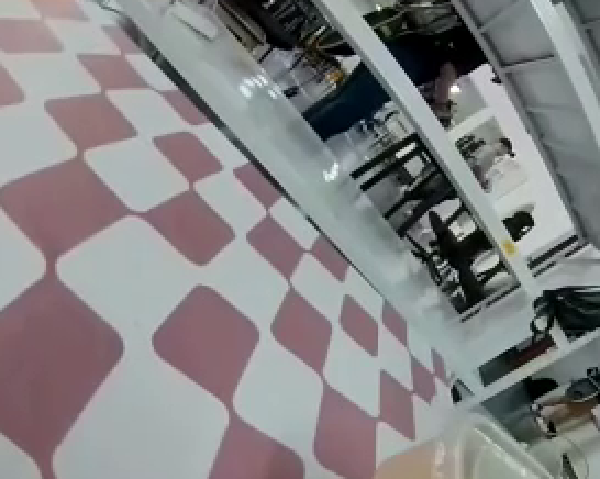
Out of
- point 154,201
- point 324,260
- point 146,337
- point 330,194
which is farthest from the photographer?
point 330,194

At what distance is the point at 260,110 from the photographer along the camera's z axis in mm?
1162

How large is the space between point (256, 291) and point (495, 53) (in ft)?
5.031

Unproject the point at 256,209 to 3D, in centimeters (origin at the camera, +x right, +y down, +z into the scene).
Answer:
(-5.2, -3.6, 43.5)

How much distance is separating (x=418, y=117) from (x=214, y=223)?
0.740 meters

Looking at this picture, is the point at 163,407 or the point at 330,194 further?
the point at 330,194

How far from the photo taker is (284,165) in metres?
1.003

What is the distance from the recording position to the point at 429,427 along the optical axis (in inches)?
14.20

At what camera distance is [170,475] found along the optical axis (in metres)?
0.158

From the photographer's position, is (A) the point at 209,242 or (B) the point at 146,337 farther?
(A) the point at 209,242

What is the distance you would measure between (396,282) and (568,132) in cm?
87.9

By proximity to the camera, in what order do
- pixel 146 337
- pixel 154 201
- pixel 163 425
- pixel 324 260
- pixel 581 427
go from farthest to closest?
pixel 581 427
pixel 324 260
pixel 154 201
pixel 146 337
pixel 163 425

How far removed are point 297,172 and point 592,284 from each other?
1.485 m

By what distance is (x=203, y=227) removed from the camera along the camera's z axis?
338 mm

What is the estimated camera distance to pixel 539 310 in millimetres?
956

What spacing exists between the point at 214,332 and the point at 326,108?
5.983 ft

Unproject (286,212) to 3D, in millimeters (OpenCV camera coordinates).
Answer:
(-18, -38, 498)

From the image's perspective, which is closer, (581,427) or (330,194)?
(330,194)

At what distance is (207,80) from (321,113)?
102.5cm

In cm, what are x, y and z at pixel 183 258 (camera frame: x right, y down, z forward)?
(-9.5, 1.2, 29.2)

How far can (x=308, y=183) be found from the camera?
1.070 metres

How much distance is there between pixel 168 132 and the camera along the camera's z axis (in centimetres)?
40.5

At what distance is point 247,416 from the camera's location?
21.8 cm
